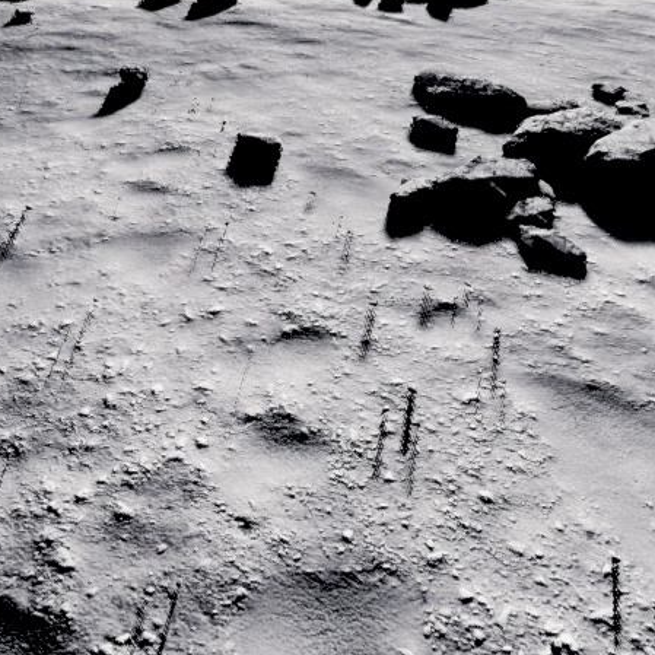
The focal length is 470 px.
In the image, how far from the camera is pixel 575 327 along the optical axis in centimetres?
450

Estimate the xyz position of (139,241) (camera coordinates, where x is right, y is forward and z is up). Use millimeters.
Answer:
(-2092, 5116, 934)

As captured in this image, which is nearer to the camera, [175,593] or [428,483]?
[175,593]

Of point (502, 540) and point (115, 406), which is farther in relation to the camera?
point (115, 406)

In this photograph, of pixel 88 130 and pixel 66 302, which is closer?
pixel 66 302

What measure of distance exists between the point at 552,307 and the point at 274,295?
2.63 metres

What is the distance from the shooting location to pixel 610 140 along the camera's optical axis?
22.1 feet

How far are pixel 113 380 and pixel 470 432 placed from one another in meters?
2.83

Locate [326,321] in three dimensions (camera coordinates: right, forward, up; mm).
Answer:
(-28, 4342, 34)

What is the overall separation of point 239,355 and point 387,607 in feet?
7.31

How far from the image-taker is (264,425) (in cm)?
342

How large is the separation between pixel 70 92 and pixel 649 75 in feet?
36.6

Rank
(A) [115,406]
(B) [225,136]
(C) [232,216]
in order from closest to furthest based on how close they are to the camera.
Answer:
(A) [115,406], (C) [232,216], (B) [225,136]

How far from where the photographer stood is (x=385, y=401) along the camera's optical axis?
12.1 ft

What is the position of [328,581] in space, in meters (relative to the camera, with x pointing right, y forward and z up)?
(0.01, 2.63, -1.51)

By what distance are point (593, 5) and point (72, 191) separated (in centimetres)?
1596

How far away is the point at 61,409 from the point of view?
11.1 ft

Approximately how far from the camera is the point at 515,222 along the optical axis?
565 centimetres

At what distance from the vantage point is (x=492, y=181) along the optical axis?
587 cm

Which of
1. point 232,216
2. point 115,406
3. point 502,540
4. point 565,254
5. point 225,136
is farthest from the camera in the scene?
point 225,136

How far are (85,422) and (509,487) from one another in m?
3.08

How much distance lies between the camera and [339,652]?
2.37 metres

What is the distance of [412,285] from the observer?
482 cm
